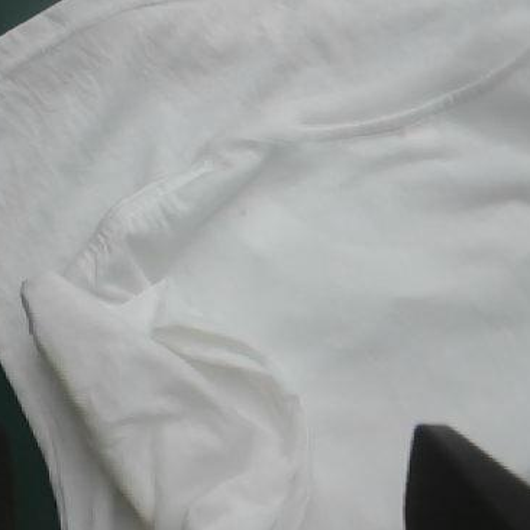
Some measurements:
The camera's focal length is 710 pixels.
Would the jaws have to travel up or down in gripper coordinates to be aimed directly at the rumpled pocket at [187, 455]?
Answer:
down
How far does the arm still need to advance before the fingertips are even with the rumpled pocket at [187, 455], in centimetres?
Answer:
12.8
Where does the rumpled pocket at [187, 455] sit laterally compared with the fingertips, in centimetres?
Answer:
left: 0.8
